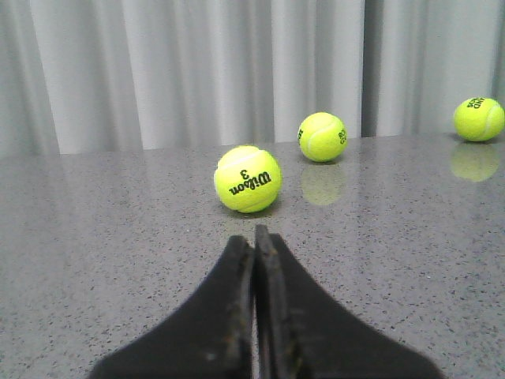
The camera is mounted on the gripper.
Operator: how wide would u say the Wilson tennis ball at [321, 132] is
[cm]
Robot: 6cm
